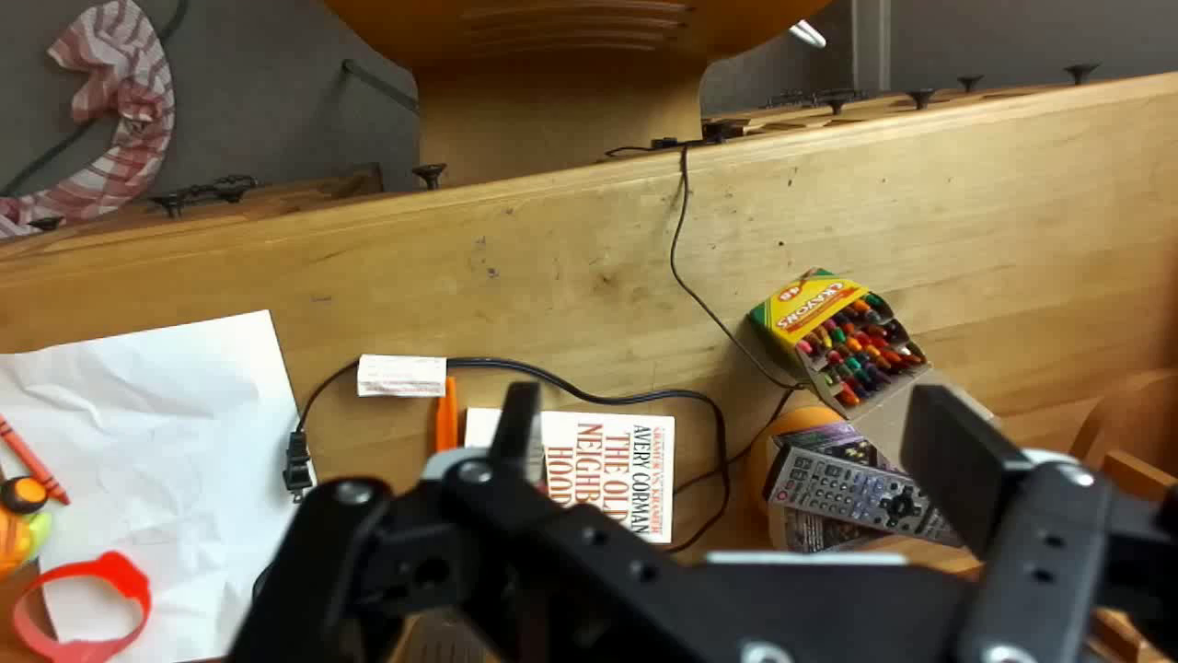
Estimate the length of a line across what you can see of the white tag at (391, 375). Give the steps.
Actual span: about 6.7 cm
Edges: (357, 375), (445, 376)
Span in the image = sqrt((445 - 357)^2 + (376 - 375)^2) = 88 px
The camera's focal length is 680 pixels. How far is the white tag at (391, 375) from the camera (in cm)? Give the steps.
Distance = focal length * actual span / span in the image = 680 * 6.7 / 88 = 51.8 cm
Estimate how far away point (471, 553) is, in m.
0.113
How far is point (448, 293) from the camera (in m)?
0.531
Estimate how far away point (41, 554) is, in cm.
52.6
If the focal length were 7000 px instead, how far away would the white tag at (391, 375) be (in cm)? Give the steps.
Distance = focal length * actual span / span in the image = 7000 * 6.7 / 88 = 533.0 cm
